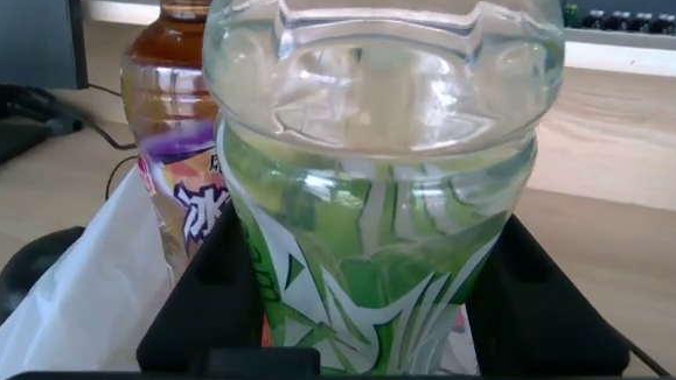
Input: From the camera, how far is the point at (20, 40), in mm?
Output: Looks like 350 millimeters.
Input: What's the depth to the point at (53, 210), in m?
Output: Its depth is about 0.37 meters.
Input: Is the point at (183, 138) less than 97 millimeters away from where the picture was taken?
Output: no
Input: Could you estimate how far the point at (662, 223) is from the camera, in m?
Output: Approximately 0.42 meters.
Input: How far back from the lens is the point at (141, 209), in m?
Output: 0.21 meters or so.
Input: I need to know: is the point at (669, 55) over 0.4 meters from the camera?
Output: no
